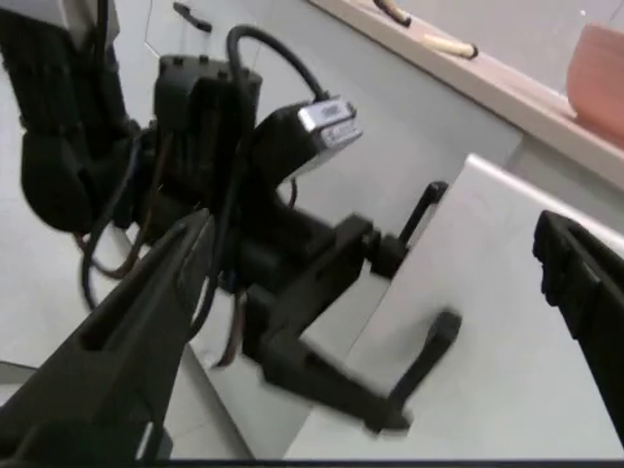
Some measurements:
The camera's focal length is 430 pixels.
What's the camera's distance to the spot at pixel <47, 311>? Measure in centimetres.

92.7 centimetres.

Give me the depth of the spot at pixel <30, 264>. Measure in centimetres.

100.6 centimetres.

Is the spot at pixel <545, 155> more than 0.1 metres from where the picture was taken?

Yes.

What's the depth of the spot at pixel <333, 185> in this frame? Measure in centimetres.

51.1 centimetres.

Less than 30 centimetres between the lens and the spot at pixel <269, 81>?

No.

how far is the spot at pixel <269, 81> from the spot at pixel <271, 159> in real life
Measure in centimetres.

41.6 centimetres.

